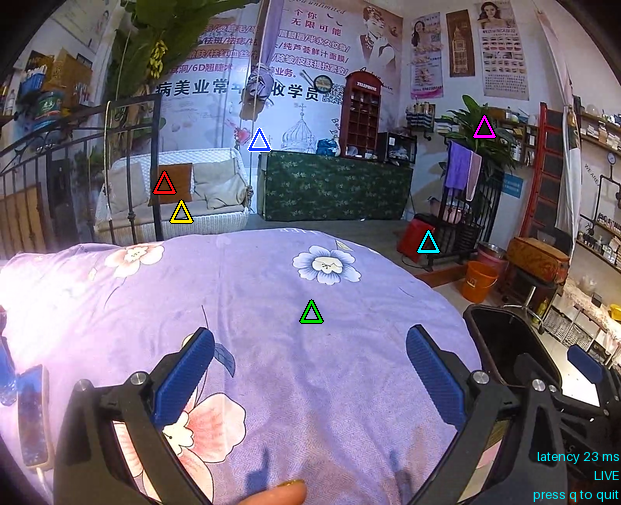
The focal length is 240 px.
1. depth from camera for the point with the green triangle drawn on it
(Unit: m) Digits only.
0.37
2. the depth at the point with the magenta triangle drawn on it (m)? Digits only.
1.48
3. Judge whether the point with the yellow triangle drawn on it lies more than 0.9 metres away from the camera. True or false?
True
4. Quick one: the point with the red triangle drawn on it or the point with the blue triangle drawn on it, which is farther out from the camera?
point with the blue triangle drawn on it
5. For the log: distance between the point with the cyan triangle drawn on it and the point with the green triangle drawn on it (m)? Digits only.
1.63
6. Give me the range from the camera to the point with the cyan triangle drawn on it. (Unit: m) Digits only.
1.70
